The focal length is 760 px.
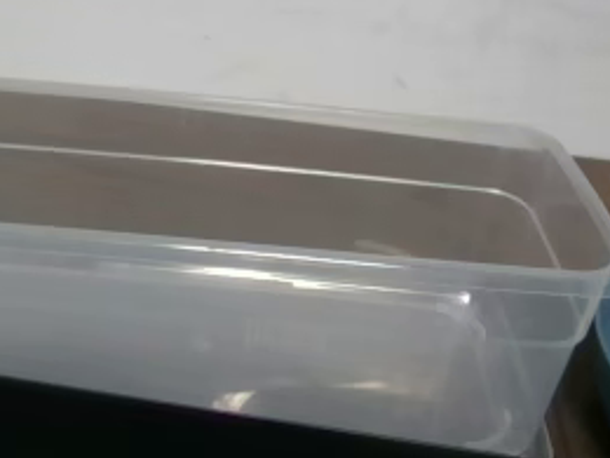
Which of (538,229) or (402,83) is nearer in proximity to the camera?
(538,229)

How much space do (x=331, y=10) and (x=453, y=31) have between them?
92 mm

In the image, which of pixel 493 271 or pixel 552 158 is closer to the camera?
pixel 493 271

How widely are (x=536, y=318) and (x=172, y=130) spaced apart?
0.633 ft

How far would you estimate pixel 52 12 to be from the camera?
1.934 ft

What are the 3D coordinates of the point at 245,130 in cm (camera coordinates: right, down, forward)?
(-2.9, -4.7, 36.8)

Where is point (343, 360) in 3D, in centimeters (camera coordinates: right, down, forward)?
(1.5, 5.0, 29.2)

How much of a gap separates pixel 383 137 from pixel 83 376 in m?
0.177

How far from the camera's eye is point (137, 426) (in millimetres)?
278

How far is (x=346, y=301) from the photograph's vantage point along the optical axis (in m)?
0.271

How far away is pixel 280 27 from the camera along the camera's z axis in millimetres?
581

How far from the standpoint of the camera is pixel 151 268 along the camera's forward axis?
267 mm

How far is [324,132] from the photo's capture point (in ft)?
1.209

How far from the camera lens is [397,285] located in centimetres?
26.3

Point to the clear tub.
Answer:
[186,229]

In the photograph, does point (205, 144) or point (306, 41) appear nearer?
point (205, 144)

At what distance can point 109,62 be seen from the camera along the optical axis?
605mm

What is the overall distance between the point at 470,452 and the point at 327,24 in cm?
39.0
